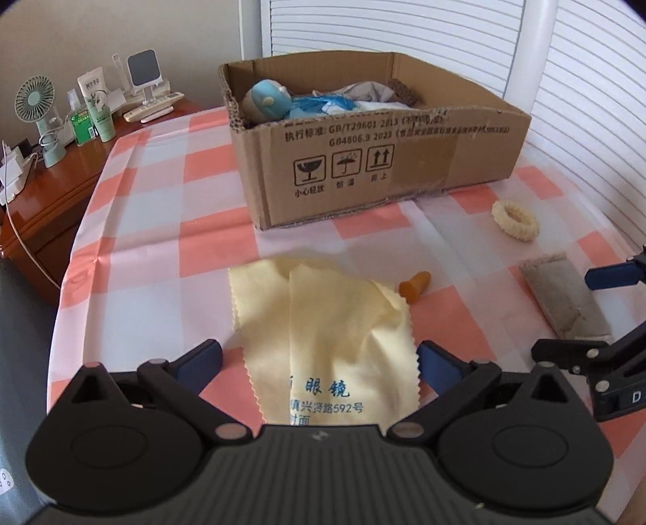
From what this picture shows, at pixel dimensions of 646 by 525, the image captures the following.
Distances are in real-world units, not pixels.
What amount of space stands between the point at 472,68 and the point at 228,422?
23.62 inches

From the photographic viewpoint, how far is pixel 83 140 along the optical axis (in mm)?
448

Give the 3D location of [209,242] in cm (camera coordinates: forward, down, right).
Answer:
(19.9, -2.0, -7.7)

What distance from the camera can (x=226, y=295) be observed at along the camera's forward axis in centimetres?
17.4

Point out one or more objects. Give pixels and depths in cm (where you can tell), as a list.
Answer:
- wooden bedside cabinet (52,169)
- small fan (38,114)
- pouch (565,299): 15.8 cm

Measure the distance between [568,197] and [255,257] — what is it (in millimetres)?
345

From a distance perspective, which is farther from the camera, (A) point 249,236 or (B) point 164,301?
(A) point 249,236

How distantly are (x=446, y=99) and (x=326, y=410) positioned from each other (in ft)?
1.165

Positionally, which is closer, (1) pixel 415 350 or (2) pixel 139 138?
(1) pixel 415 350

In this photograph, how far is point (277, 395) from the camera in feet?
0.454

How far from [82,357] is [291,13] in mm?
895

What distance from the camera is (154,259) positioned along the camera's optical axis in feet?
0.617

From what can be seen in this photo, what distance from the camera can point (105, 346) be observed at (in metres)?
0.145

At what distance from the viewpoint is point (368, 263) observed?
19.1cm

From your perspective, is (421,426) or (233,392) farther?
(233,392)

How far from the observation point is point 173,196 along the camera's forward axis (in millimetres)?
234

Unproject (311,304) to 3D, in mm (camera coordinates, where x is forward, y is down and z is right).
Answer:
(146, 16, -4)

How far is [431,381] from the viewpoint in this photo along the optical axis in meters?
0.119
